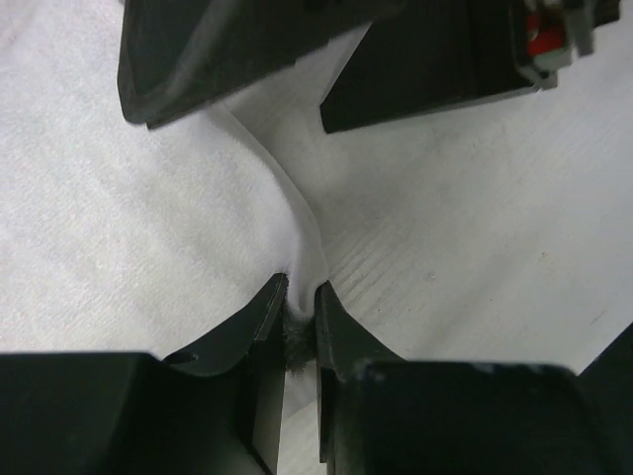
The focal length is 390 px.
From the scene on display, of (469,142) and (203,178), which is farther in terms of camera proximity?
(469,142)

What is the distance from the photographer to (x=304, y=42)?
74 mm

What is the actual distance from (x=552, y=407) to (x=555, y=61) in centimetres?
10.3

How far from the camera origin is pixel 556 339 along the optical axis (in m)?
0.197

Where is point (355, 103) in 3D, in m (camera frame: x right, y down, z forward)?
(0.018, -0.060, 0.168)

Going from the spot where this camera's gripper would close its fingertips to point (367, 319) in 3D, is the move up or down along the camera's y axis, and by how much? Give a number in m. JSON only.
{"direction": "down", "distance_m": 0.020}

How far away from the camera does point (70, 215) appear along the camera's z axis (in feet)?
0.530

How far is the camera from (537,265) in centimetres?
19.2

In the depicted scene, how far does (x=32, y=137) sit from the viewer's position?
16.1 centimetres

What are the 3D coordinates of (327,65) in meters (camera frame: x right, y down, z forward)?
(0.006, -0.079, 0.174)

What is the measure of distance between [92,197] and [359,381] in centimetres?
16.3

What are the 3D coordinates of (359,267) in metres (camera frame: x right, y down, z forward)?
(0.021, 0.012, 0.186)

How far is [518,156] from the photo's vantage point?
0.186 metres

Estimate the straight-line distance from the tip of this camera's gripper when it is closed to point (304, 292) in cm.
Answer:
0.5

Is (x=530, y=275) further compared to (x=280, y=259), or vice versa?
(x=530, y=275)

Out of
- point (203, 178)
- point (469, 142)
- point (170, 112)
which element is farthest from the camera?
point (469, 142)

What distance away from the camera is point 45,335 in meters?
0.161

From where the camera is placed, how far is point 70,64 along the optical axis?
162mm

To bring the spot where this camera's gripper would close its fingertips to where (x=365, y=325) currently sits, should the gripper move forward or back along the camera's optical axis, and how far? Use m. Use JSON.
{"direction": "forward", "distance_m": 0.039}

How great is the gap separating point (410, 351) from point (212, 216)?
115mm

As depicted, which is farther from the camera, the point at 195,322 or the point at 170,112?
the point at 195,322

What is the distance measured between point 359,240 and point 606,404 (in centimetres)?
15.8

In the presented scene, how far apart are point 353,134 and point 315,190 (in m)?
0.031

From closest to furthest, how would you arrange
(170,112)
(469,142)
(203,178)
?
(170,112), (203,178), (469,142)

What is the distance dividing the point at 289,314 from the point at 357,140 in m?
0.089

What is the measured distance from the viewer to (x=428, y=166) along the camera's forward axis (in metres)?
0.183

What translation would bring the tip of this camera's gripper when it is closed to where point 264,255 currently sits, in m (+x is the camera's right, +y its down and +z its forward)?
(-0.016, -0.011, 0.016)
